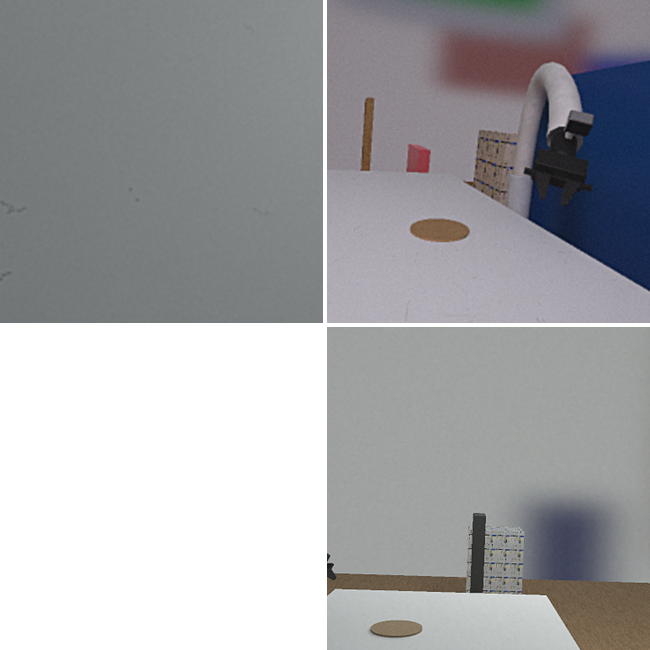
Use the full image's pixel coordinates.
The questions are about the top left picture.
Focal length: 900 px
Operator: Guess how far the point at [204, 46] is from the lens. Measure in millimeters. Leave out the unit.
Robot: 280
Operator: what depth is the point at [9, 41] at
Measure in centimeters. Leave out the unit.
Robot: 28.2
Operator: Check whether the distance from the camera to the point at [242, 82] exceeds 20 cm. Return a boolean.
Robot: True
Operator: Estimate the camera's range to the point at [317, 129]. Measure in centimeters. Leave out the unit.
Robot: 25.7
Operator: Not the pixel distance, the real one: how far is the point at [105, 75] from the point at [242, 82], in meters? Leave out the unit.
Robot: 0.039
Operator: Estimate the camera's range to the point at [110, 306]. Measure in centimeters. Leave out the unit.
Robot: 22.2
